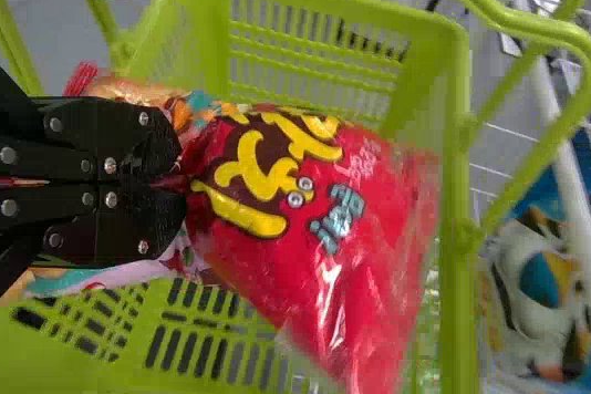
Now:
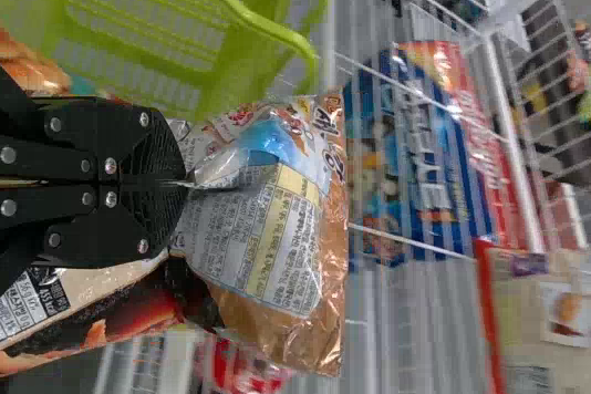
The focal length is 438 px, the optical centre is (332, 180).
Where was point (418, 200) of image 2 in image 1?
out of view
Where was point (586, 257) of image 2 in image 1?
out of view
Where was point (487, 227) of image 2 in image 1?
out of view
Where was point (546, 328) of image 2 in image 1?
out of view
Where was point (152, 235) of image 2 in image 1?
on the gripper
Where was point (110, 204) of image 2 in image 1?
on the gripper
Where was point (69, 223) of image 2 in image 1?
on the gripper
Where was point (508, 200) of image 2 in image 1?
out of view
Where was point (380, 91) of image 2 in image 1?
out of view
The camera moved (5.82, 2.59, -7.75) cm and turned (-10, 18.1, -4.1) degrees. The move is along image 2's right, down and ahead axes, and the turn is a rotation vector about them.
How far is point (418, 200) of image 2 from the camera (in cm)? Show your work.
Same point in image 1: out of view, so can't triangulate
Depth ≈ 45.6 cm
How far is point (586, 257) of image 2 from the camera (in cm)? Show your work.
Same point in image 1: out of view, so can't triangulate
Depth ≈ 30.0 cm
